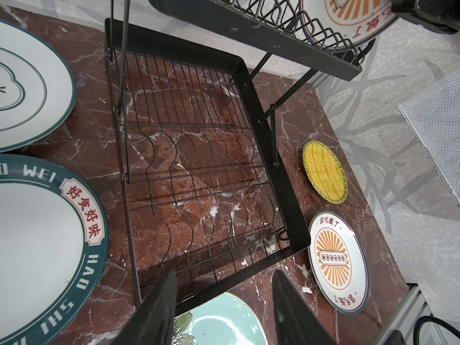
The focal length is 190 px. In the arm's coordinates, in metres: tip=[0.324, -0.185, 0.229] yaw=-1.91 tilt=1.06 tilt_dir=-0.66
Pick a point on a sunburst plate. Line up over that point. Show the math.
Sunburst plate: pixel (349, 18)
Spot straight below the gripper: (147, 284)
Gap right in the image ≈ 0.139 m
Gap up in the image ≈ 0.267 m
Image right, in the arm's axes = (cos(yaw), sin(yaw)) = (cos(-1.91), sin(-1.91)) = (-0.333, -0.943)
Image up, in the arm's axes = (-sin(yaw), cos(yaw)) = (0.943, -0.333)
Move = gap right · image right + gap up · image up = 0.139 · (-0.333, -0.943) + 0.267 · (0.943, -0.333) = (0.205, -0.220) m
New position = tip + move = (0.324, -0.185) + (0.205, -0.220) = (0.529, -0.405) m
Distance to move = √(0.205² + (-0.220)²) = 0.301 m
Lined up before moving (within 0.02 m)? 0.301 ≥ 0.02, so no
